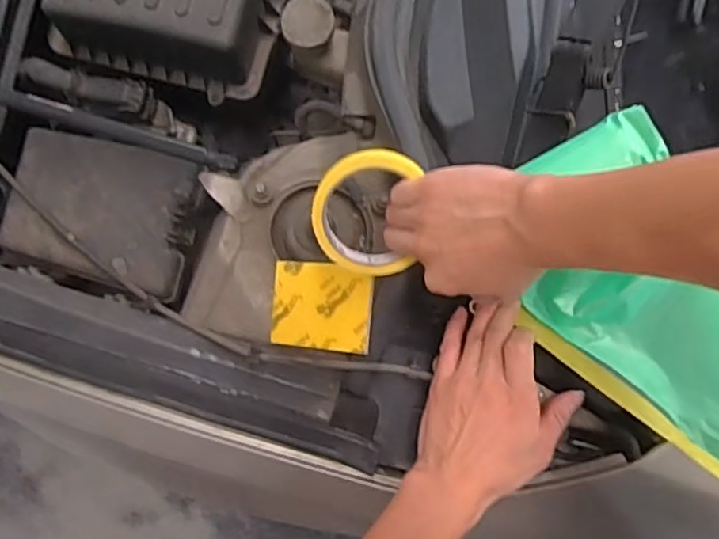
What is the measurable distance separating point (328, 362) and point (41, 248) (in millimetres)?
344

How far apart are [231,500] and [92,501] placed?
297mm

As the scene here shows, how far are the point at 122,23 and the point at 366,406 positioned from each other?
1.496ft

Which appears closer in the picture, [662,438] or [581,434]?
[662,438]

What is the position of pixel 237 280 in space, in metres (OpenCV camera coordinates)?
(-0.117, 0.012, 0.582)

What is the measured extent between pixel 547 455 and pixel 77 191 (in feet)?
1.767

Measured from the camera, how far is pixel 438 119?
1.835 ft

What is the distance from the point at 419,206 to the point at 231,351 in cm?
23.9

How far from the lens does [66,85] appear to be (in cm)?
65.2

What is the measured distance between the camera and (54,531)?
128.9cm

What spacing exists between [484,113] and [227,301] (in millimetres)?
286

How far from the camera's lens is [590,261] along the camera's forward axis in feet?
1.140

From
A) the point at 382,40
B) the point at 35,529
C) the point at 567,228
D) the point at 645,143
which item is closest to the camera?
the point at 567,228

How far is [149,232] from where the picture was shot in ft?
2.114

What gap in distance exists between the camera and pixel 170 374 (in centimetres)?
56.4

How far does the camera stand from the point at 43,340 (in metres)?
0.577

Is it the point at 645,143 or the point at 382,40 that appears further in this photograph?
the point at 382,40

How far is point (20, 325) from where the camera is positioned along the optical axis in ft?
1.908

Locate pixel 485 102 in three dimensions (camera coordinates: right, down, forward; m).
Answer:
(0.106, -0.140, 0.543)

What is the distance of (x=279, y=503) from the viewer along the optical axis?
4.425 ft

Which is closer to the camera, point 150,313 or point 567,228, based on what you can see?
point 567,228

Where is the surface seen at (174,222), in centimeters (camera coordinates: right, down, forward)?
(-20.0, -4.9, 65.6)

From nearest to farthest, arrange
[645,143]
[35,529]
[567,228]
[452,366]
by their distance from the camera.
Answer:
[567,228] → [645,143] → [452,366] → [35,529]
